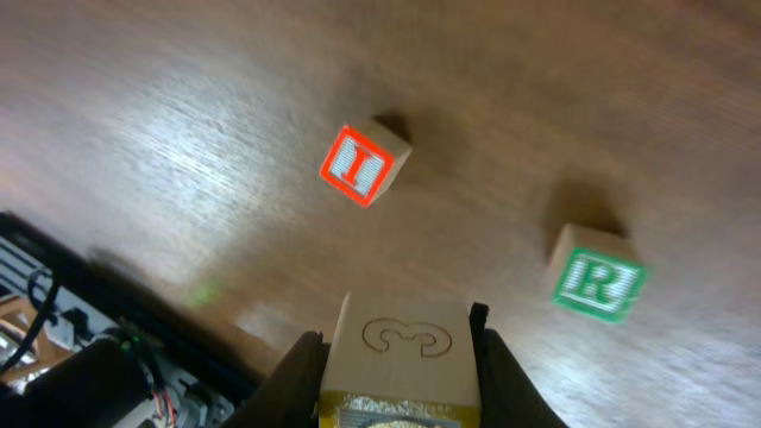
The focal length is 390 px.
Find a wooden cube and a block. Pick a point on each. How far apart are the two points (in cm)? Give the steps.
Wooden cube: at (369, 153), depth ≈ 18.6 cm
Block: at (598, 272), depth ≈ 16.9 cm
Offset in the image plane ≈ 11.5 cm
Depth offset = 18.6 − 16.9 = 1.7 cm
Straight-line distance = √(offset in the image plane² + depth offset²) = √(11.5² + 1.7²) = 11.6 cm
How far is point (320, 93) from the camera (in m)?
0.22
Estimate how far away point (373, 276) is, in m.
0.25
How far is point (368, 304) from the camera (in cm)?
8.9
